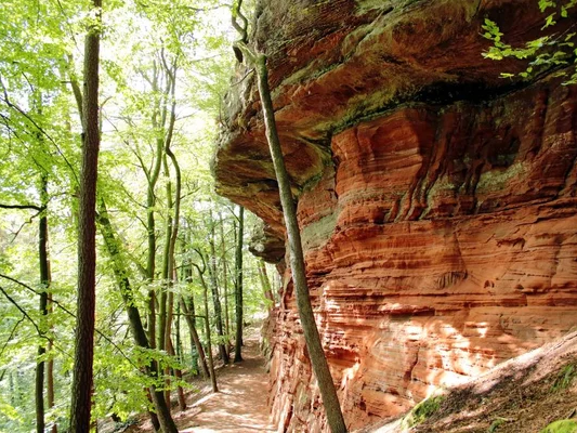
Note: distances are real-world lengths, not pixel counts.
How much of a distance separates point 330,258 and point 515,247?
437 cm

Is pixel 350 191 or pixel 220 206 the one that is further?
pixel 220 206

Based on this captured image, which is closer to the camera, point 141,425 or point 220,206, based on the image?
point 141,425

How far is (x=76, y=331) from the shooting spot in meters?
6.49

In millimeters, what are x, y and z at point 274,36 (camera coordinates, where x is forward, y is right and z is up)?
(9012, -316, 4045)

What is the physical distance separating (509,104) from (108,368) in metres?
11.2

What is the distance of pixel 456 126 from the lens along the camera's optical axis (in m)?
8.61

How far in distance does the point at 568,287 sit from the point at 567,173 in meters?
2.03

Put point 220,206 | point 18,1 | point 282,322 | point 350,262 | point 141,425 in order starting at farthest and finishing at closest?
point 220,206, point 141,425, point 282,322, point 350,262, point 18,1

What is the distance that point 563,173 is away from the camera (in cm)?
702

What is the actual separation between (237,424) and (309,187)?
30.4 ft

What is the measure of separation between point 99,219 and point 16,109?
3.34 meters

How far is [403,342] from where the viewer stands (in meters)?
7.93

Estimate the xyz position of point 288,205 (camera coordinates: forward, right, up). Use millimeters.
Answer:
(7579, 0, 215)

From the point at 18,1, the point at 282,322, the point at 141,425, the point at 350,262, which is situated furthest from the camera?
the point at 141,425

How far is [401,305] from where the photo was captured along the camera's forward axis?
8.21 m

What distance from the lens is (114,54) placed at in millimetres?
8137

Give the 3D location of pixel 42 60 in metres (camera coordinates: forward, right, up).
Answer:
(7.72, -4.76, 3.03)

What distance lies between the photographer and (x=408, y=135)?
879cm

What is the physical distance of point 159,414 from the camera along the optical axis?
1149cm

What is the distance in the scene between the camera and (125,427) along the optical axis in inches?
716

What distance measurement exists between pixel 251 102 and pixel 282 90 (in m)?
1.20

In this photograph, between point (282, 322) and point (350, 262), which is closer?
point (350, 262)
